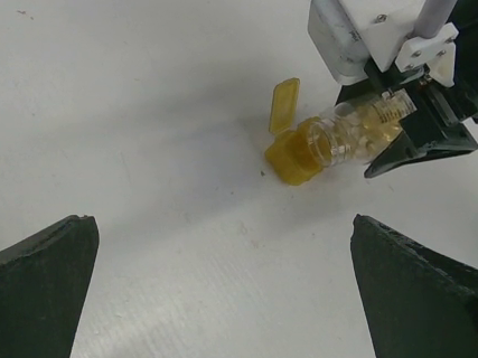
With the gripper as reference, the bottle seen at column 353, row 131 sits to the right.
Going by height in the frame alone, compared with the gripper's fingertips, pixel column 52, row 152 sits higher.
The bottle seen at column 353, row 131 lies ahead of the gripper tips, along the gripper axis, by 152 millimeters.
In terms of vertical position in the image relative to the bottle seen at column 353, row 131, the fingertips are further down.
